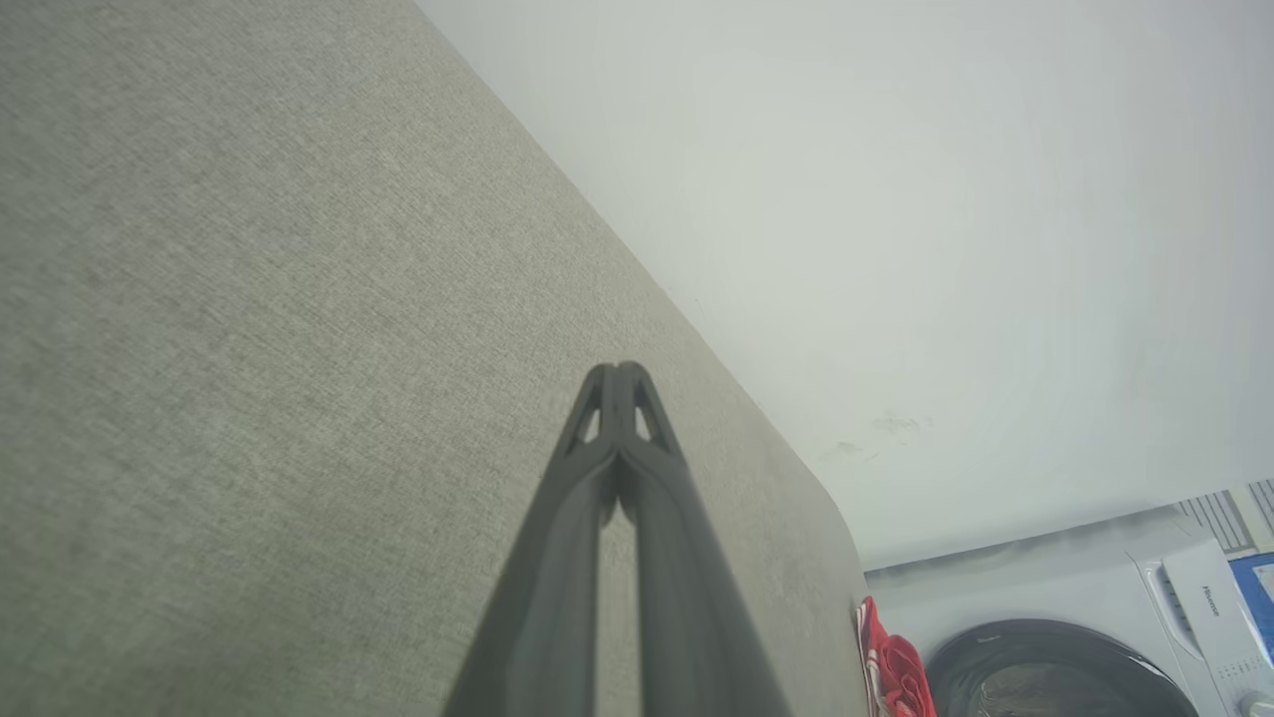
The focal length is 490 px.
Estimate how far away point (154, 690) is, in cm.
11.0
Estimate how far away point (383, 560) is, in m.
0.16
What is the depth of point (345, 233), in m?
0.20
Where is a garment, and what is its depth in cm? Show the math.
Location: (892, 673)
Edges: (865, 665), (918, 652)
Apparent size = sqrt((918 - 865)^2 + (665 - 652)^2) = 55 px
Physical size ≈ 5.7 cm
Depth = focal length * physical size / apparent size = 490 * 5.7 / 55 = 50.8 cm
